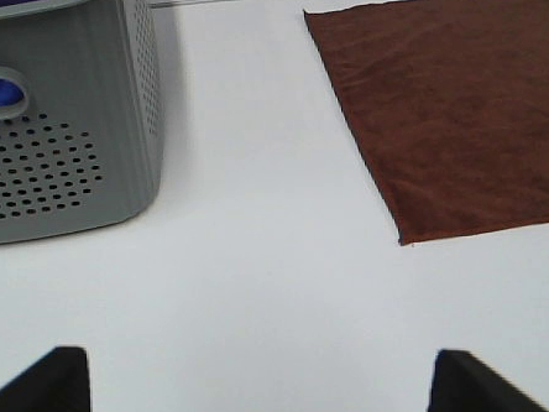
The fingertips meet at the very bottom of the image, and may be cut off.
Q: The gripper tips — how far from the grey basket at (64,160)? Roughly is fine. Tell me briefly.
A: approx 32cm
